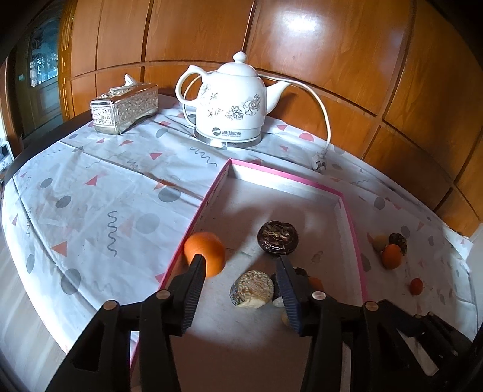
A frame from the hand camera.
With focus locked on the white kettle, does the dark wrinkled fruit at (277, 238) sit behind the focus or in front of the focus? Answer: In front of the focus.
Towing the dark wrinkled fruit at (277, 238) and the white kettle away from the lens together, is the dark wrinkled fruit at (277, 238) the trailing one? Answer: Yes.
